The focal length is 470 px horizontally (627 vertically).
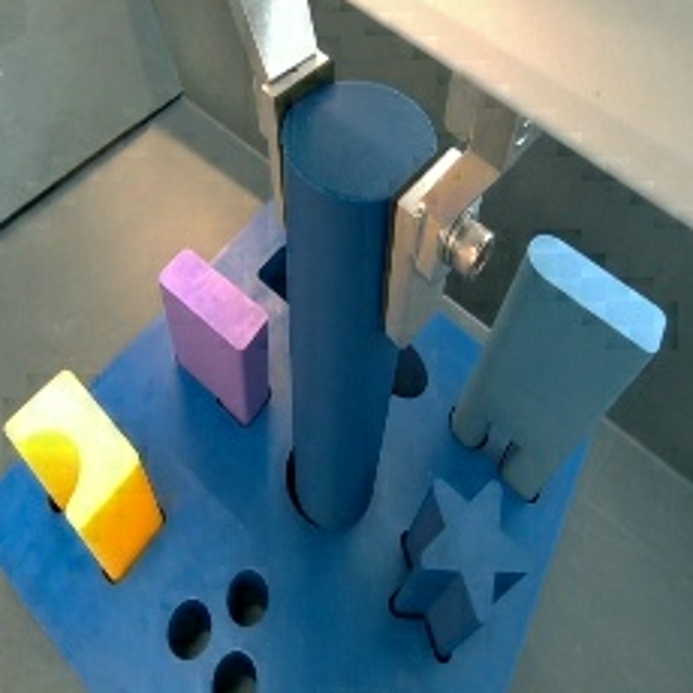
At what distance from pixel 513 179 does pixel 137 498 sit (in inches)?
10.58

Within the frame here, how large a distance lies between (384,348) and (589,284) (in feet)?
0.281

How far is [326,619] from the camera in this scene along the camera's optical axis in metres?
0.210

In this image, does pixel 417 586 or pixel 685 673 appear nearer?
pixel 417 586

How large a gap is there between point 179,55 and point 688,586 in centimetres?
50.0

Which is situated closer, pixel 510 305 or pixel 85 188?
pixel 510 305

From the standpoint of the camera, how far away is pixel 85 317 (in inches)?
12.65

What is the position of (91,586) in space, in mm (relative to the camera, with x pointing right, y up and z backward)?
(-113, -80, -203)

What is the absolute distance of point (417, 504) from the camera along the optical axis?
240 millimetres

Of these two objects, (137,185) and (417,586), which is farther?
(137,185)

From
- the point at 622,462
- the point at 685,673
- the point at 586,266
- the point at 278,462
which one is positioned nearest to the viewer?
the point at 586,266

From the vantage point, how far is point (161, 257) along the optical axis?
0.353 metres

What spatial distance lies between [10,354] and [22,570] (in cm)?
14.6

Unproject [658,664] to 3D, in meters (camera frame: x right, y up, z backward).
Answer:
(0.177, -0.135, -0.269)

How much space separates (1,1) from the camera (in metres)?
0.348

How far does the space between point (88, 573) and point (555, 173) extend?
0.310 meters

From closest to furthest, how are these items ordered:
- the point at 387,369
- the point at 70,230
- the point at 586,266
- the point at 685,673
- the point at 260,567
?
the point at 387,369
the point at 586,266
the point at 260,567
the point at 685,673
the point at 70,230

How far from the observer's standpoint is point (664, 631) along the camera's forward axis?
10.94 inches

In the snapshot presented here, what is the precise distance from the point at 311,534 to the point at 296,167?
5.87 inches

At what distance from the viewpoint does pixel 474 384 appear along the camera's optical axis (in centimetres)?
23.5

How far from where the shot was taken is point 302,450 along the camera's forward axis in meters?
0.197

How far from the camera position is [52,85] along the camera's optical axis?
1.210 feet

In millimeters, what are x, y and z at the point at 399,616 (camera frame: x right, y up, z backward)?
(24, -92, -214)
